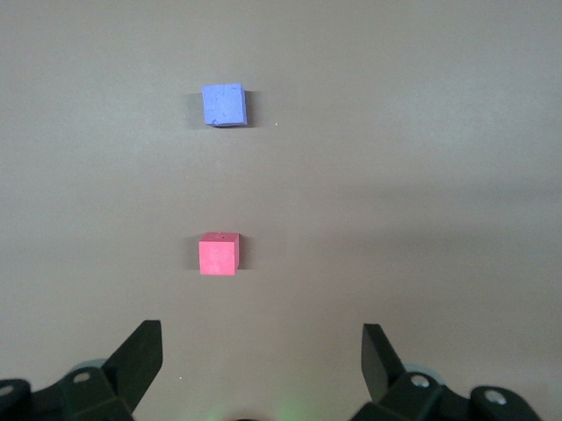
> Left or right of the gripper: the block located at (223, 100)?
left
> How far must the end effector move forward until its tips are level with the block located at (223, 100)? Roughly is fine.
about 380 mm
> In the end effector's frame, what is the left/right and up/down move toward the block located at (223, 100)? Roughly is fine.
left: 84 mm; up: 206 mm
